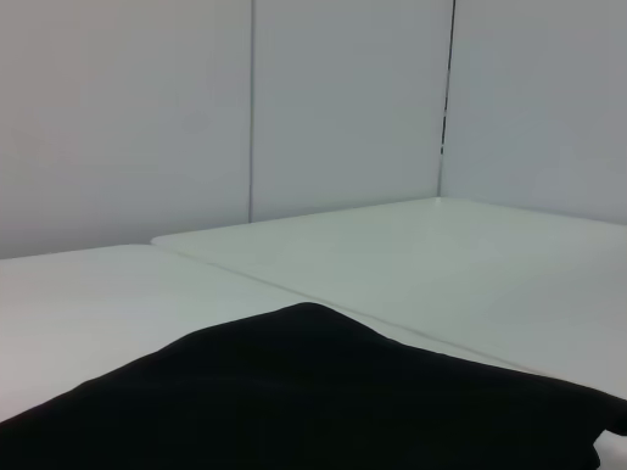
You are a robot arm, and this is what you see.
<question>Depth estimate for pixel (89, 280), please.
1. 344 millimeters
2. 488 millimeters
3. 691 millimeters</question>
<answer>3. 691 millimeters</answer>
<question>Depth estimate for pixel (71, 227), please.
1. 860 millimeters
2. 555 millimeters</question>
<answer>1. 860 millimeters</answer>
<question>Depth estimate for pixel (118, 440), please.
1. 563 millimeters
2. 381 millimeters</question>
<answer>2. 381 millimeters</answer>
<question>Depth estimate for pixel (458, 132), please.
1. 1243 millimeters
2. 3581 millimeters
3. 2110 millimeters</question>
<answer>1. 1243 millimeters</answer>
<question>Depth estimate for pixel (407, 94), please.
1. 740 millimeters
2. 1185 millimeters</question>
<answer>2. 1185 millimeters</answer>
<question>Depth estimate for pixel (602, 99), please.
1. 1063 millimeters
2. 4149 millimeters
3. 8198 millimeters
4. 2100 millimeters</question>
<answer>1. 1063 millimeters</answer>
